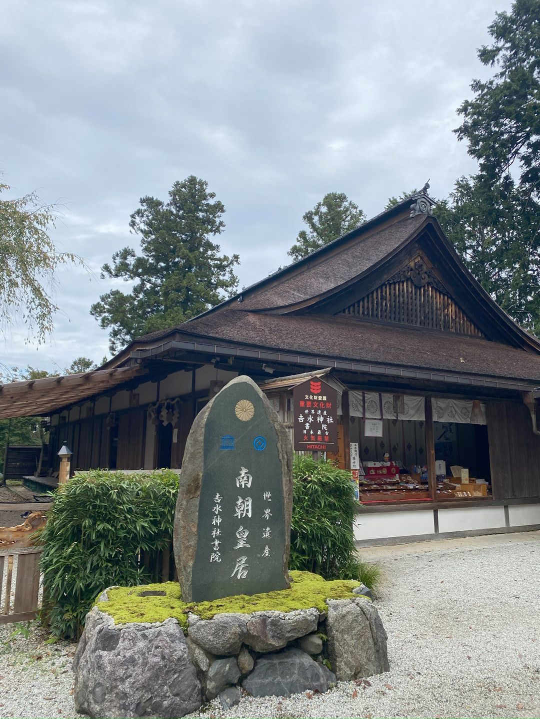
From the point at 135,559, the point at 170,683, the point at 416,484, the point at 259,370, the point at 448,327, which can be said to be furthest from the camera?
the point at 448,327

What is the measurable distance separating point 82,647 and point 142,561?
134cm

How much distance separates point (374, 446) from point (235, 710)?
9107 mm

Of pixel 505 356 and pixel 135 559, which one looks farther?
pixel 505 356

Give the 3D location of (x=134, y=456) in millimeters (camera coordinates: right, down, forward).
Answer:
(-2850, 2049, 11516)

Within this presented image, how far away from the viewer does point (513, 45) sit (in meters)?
21.5

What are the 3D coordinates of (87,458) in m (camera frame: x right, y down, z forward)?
(-4.86, 2.63, 14.53)

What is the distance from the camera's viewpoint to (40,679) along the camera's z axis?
3.73 metres

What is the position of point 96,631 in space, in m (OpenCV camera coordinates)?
(-1.04, 1.64, 3.28)

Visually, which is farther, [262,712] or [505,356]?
[505,356]

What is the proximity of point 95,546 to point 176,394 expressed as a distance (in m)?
5.55

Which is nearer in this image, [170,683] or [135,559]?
[170,683]

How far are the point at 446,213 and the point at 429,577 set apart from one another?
19.9 metres

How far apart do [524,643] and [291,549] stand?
2.14 metres

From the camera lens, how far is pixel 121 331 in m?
29.8

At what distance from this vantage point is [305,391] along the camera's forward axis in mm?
6109

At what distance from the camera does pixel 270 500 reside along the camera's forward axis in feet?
13.5

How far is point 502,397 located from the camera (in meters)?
11.1

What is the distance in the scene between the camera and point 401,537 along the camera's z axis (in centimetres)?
937

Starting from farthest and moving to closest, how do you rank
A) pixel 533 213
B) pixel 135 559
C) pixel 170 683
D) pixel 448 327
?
1. pixel 533 213
2. pixel 448 327
3. pixel 135 559
4. pixel 170 683

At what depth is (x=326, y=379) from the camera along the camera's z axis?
7672mm

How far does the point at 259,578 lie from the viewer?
13.2ft

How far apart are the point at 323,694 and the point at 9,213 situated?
34.5 feet
